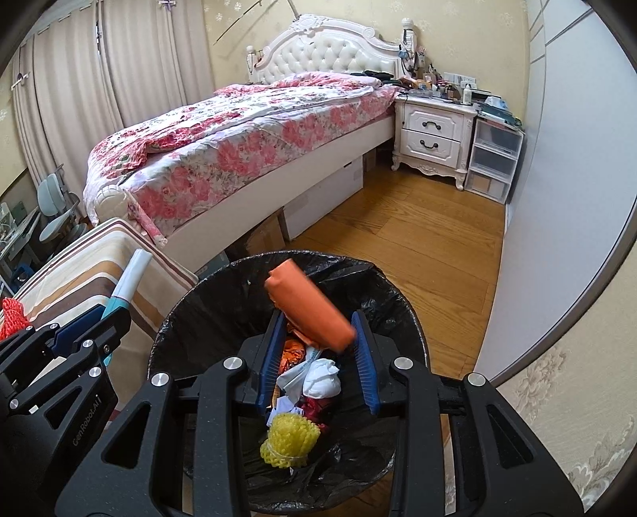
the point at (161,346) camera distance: 207 millimeters
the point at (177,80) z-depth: 1952 millimeters
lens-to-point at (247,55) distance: 2038 millimeters
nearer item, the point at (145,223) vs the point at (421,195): the point at (145,223)
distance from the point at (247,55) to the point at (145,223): 2765 millimeters
